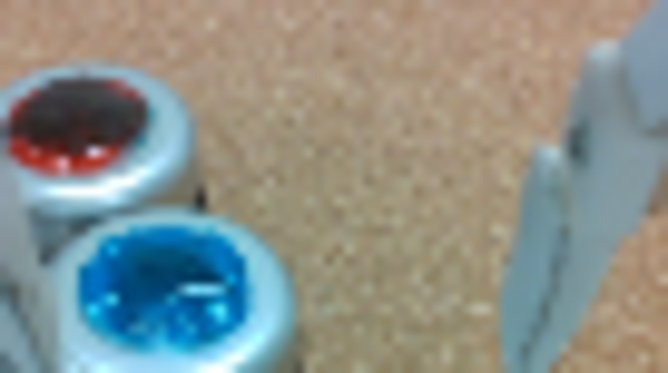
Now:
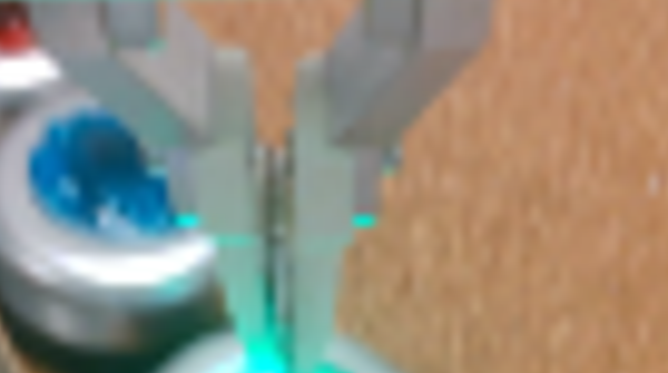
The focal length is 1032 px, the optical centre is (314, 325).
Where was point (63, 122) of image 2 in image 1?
[119, 240]
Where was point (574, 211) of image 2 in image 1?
[599, 345]
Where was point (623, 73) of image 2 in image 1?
[664, 214]
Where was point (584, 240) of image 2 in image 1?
out of view
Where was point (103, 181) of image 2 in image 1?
[142, 295]
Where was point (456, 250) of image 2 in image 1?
out of view
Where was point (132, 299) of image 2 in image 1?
out of view
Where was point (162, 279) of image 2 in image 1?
out of view
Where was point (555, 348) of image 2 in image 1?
out of view
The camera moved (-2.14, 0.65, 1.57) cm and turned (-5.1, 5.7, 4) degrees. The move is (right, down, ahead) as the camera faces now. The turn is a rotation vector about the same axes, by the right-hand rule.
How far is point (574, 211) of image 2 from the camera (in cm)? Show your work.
In image 1: (599, 345)
Lens distortion: small
Corrected for the turn = (599, 345) rotated by (5.1, -5.7, -4) degrees = (489, 238)
Disparity in x = 489 - 574 = -85 px
Pixels from centre = 489 - 314 = 175 px
Depth = (focal length × move right - pixels from centre × move ahead) / disparity = (1032 × (-2.14) - 175 × 1.57) / (-85) = (-2208.48 - 274.75) / (-85) = -2483.23 / (-85) = 29.2 cm
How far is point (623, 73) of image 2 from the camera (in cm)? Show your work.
In image 1: (664, 214)
Lens distortion: small
Corrected for the turn = (664, 214) rotated by (5.1, -5.7, -4) degrees = (546, 104)
Disparity in x = 546 - 623 = -77 px
Pixels from centre = 546 - 314 = 232 px
Depth = (focal length × move right - pixels from centre × move ahead) / disparity = (1032 × (-2.14) - 232 × 1.57) / (-77) = (-2208.48 - 364.24) / (-77) = -2572.72 / (-77) = 33.4 cm
